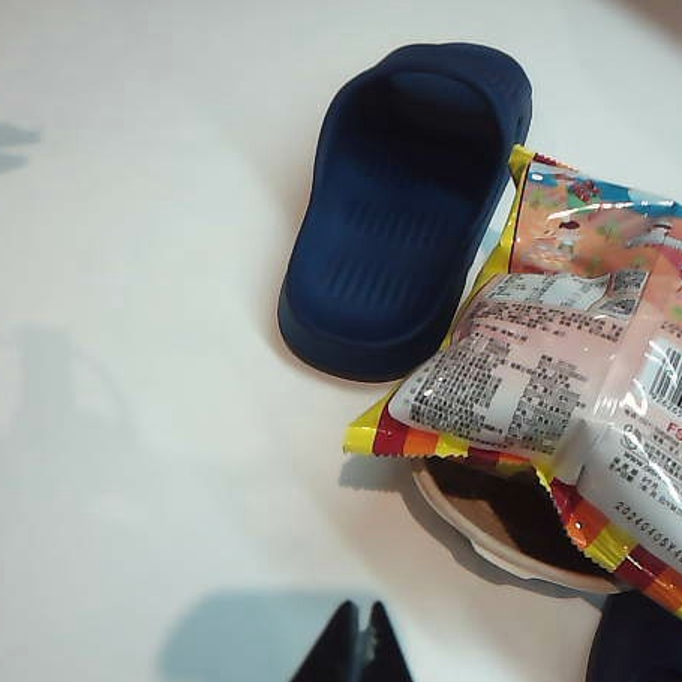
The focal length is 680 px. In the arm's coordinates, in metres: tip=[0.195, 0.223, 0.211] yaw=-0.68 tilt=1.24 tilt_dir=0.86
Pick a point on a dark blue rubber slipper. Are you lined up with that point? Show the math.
Dark blue rubber slipper: at (420, 132)
Spot straight below the gripper: below the picture
Error right in the picture ≈ 0.013 m
Error up in the picture ≈ 0.337 m
Picture right, in the arm's axes = (cos(yaw), sin(yaw)) = (cos(-0.68), sin(-0.68)) = (0.778, -0.629)
Picture up, in the arm's axes = (-sin(yaw), cos(yaw)) = (0.629, 0.778)
Move = error right × picture right + error up × picture up = 0.013 × (0.778, -0.629) + 0.337 × (0.629, 0.778) = (0.222, 0.254) m
Target = tip + move = (0.195, 0.223) + (0.222, 0.254) = (0.417, 0.477) m
Length of the move = √(0.222² + 0.254²) = 0.337 m
Lined up (within 0.02 m)? 0.337 ≥ 0.02, so no
